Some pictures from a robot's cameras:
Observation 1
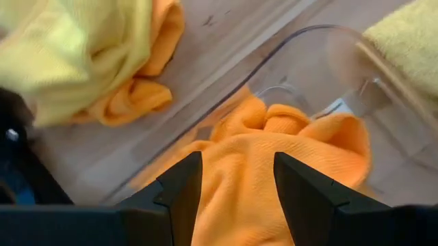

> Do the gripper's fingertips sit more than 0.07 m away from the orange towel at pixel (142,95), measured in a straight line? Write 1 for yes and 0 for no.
1
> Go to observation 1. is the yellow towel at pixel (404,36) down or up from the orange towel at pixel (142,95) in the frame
Up
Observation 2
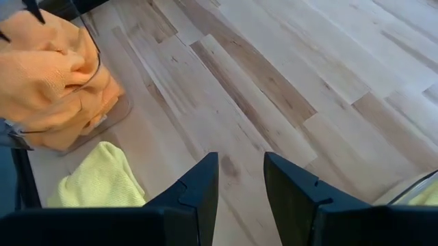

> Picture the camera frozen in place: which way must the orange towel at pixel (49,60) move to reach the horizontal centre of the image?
Right
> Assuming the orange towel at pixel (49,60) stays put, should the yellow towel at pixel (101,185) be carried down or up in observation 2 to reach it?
Up
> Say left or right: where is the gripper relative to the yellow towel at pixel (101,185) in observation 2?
Right
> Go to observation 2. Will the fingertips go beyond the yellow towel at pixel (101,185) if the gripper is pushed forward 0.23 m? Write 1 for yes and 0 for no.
1
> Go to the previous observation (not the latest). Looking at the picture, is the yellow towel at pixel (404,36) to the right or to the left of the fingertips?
Right
